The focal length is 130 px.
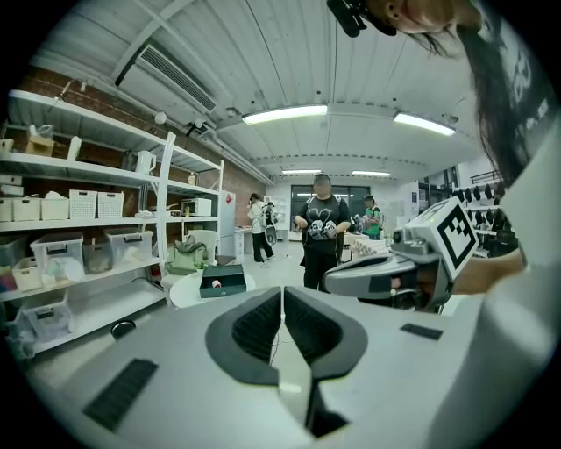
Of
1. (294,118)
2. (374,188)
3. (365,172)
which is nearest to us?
(294,118)

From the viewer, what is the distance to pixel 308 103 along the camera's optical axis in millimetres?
1322

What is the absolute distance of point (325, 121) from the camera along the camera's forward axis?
205.1 centimetres

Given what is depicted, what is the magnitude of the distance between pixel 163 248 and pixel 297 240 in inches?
180.93

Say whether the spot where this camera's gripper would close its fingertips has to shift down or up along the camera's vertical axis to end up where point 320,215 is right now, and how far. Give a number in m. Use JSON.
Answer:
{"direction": "up", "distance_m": 0.126}

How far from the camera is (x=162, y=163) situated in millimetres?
1057

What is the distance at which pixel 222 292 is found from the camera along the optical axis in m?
0.590

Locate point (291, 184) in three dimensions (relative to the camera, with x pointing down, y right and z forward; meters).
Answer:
(-1.460, 0.418, 4.971)

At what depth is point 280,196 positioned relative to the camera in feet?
16.715

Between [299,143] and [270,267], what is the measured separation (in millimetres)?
2998

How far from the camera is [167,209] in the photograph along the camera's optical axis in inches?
54.92

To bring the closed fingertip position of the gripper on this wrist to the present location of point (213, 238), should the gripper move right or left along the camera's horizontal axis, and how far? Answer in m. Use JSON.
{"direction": "left", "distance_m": 0.770}

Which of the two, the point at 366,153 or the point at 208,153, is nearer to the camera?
the point at 208,153

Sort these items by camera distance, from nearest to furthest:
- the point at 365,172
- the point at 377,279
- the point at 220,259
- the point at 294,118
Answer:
1. the point at 377,279
2. the point at 220,259
3. the point at 294,118
4. the point at 365,172

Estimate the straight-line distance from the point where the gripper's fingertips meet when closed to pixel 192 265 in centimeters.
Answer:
148.8

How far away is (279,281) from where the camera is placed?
217.9 centimetres

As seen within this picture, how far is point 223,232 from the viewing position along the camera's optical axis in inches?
89.15

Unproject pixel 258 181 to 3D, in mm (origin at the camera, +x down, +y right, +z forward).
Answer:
(-1559, -865, 4925)

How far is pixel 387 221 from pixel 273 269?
15.146ft

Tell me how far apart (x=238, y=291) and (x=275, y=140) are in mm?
3235

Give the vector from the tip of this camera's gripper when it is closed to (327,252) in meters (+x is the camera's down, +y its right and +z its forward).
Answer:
(0.262, 0.487, 1.226)

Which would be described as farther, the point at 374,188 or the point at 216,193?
the point at 374,188

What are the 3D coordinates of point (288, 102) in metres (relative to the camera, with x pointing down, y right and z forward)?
(-1.901, 0.130, 1.655)

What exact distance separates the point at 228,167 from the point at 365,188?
4690 millimetres

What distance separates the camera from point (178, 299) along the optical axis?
1.638 ft

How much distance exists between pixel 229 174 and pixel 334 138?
8.857ft
